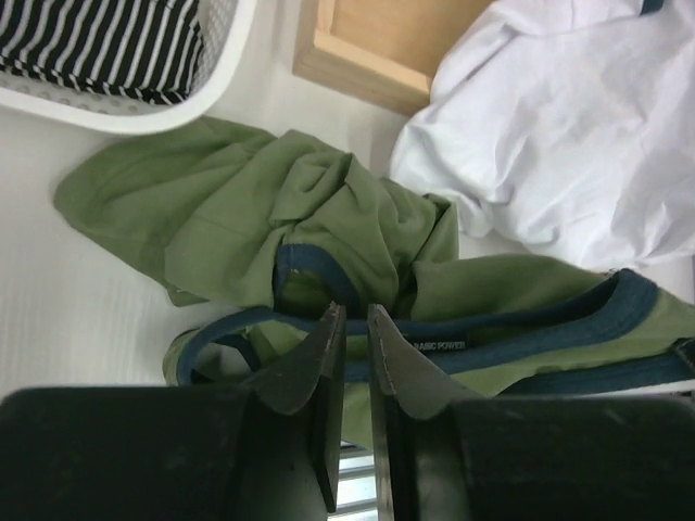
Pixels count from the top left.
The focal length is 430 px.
Operator: Depth of the surface at [192, 52] from the viewer?
Robot: 0.306 meters.
Operator: As seen in the photo, which lies farther from the camera: the navy trim strap at pixel [510, 337] or the surface at [313, 301]?
Robot: The surface at [313, 301].
Operator: What's the z-distance of the surface at [389, 138] from the camera?
Robot: 0.424 meters.
Operator: In terms of depth, which comes first from the camera: the surface at [33, 243] or the surface at [266, 25]?
Robot: The surface at [33, 243].
Operator: is the camera less than 0.3 meters away from the surface at [594, 24]
Yes or no?
Robot: No.
Operator: Tell me the distance from the viewpoint to the surface at [37, 361].
Robot: 0.282 meters.
Operator: dist the surface at [33, 243] to the navy trim strap at pixel [510, 337]?
Robot: 0.313 meters.
